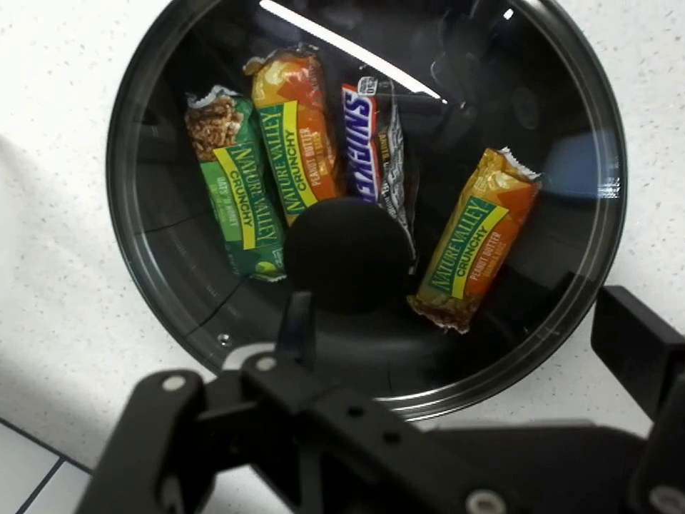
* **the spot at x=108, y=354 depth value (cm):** 42.2
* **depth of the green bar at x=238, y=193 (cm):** 32.3
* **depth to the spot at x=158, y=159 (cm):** 31.8
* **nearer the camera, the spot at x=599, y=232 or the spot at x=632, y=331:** spot at x=632, y=331
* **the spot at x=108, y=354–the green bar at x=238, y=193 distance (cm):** 19.6
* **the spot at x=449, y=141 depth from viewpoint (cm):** 32.0
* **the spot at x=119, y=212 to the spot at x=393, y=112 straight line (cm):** 16.7
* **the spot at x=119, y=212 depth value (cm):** 30.2
